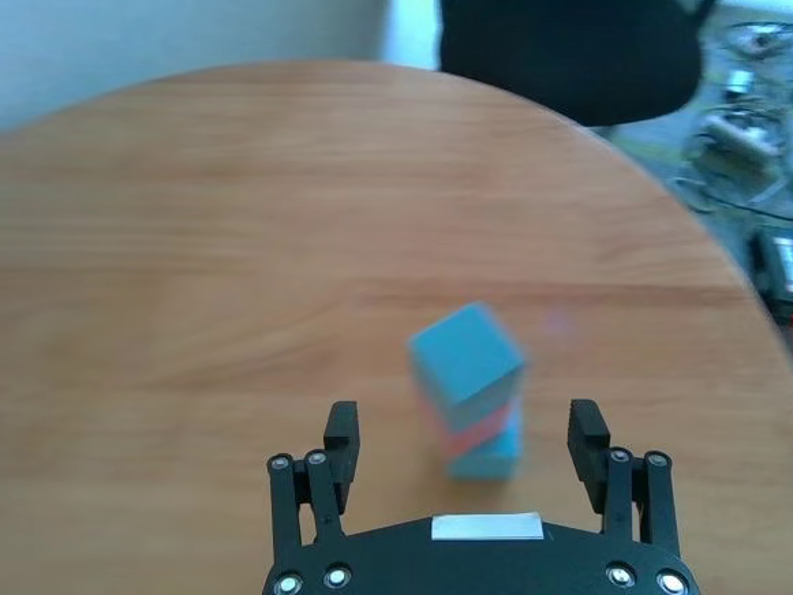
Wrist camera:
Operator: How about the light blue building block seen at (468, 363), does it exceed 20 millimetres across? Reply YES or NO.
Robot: YES
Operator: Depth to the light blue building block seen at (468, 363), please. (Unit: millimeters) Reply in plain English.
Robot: The light blue building block seen at (468, 363) sits 187 millimetres from the camera.
